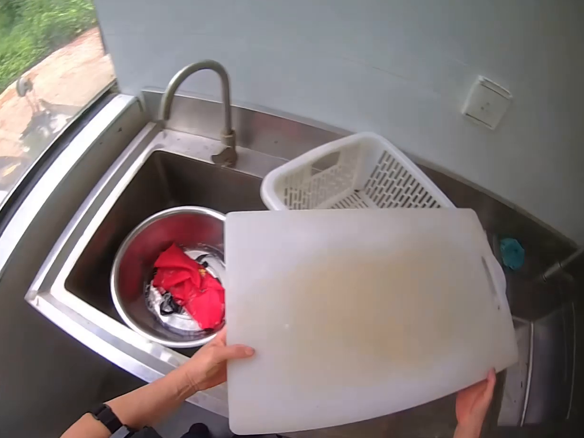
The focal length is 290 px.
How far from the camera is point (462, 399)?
410mm

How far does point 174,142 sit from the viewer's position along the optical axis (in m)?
0.836

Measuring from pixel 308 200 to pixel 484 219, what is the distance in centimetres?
56.6

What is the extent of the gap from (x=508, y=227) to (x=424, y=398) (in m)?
0.789

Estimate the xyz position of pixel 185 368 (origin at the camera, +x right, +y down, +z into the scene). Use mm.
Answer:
(-140, 205, 342)

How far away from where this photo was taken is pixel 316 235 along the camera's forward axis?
0.491 meters

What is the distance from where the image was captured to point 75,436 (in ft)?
0.647

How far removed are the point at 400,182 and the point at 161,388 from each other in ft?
2.198

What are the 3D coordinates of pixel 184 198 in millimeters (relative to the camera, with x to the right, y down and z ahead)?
(-375, -76, 973)

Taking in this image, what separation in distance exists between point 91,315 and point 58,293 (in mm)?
126

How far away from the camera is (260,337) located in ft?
1.271

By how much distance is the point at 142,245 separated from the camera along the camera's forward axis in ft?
2.441

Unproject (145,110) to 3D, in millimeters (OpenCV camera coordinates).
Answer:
(-468, -362, 821)

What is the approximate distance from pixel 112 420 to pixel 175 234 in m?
0.632

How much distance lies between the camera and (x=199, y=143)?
2.750 ft

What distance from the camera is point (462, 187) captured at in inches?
27.62

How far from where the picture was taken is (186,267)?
85.3 cm
